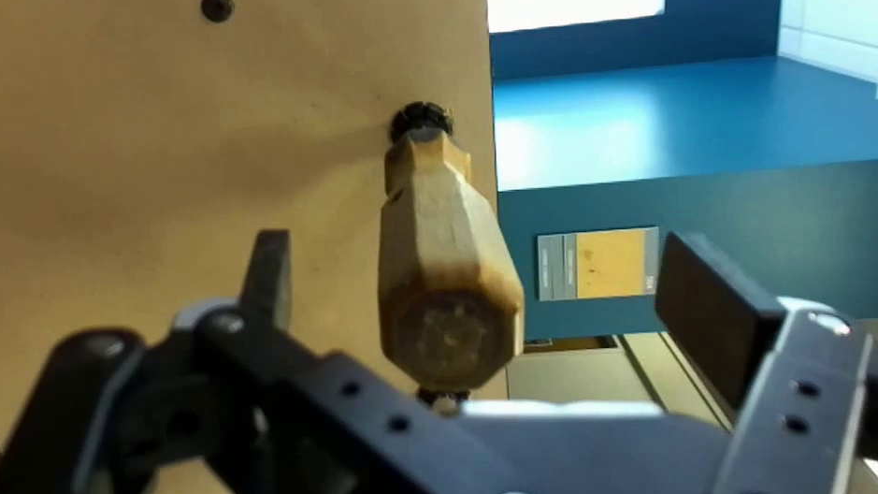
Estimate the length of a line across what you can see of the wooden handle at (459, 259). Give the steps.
Physical span ≈ 3.4 cm
Edge pixels: (379, 259), (510, 259)
Span in the image = 510 − 379 = 131 px
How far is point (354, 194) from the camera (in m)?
0.34
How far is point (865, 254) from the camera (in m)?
2.17
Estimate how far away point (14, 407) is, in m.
0.40
